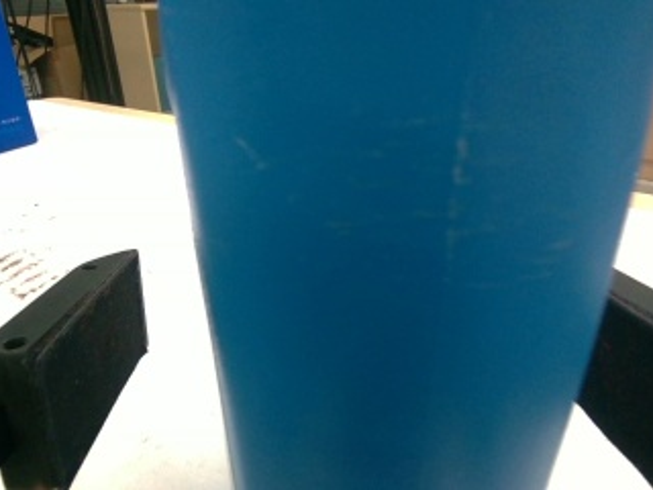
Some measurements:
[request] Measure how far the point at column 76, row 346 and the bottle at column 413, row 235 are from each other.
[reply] approximately 5.7 centimeters
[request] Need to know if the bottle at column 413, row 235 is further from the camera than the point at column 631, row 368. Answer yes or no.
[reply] no
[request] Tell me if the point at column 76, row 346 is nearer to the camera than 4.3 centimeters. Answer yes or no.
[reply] no
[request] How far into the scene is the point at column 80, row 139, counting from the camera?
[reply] approximately 45.6 centimeters
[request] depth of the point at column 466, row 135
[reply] approximately 3.2 centimeters
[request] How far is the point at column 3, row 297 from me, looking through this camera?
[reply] approximately 21.5 centimeters
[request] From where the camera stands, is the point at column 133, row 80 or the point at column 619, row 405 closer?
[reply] the point at column 619, row 405
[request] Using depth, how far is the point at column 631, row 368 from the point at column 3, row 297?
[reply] approximately 25.7 centimeters
